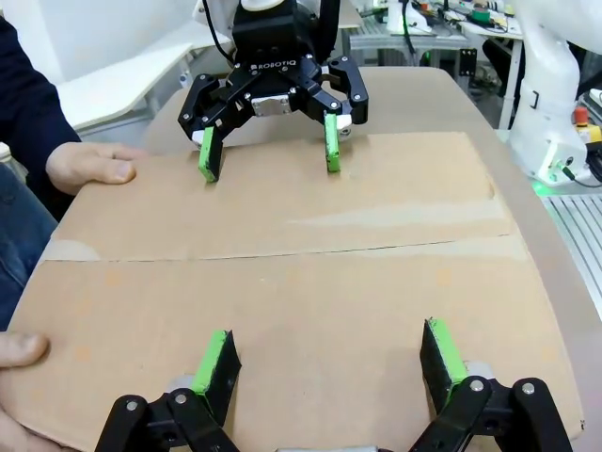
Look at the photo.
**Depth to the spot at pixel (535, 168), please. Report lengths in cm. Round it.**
54 centimetres

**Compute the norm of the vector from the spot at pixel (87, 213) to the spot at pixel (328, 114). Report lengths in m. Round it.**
0.21 metres

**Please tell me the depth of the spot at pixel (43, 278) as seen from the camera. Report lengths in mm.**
201 millimetres

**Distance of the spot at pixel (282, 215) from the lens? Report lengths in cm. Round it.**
22 centimetres

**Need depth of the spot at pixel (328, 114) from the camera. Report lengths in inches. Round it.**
9 inches

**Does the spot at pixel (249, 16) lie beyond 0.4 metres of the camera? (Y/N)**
N

